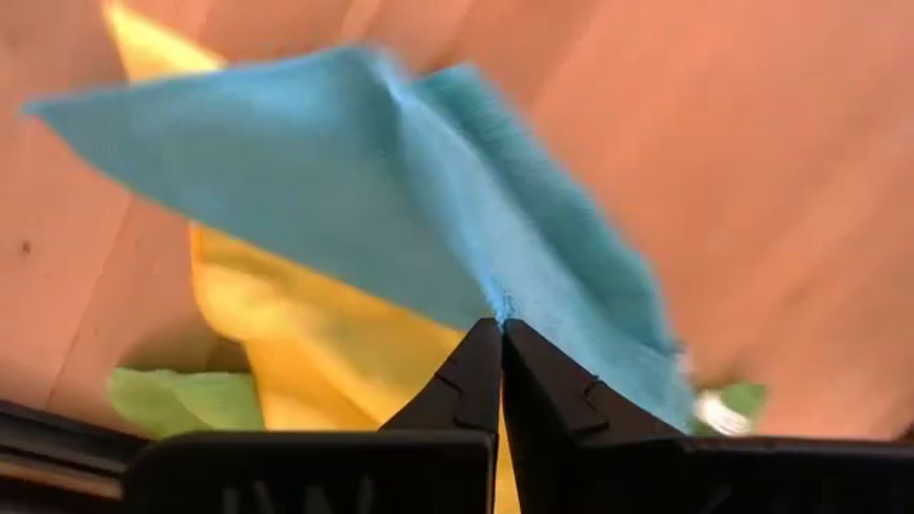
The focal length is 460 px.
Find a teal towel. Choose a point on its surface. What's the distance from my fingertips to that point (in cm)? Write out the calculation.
Where the fingertips would meet: pixel (504, 342), depth ≈ 11.0 cm
Teal towel: pixel (376, 172), depth ≈ 20.7 cm
Ahead = object depth − fingertip depth = 20.7 − 11.0 = 9.7 cm
Right of the fingertips ≈ -4.8 cm
Down from the fingertips ≈ -5.9 cm
Distance = √(ahead² + right² + down²) = √(9.7² + (-4.8)² + (-5.9)²) = 12.3 cm
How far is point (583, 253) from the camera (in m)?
0.255
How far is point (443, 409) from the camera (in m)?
0.064
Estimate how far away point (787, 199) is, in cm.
27.8
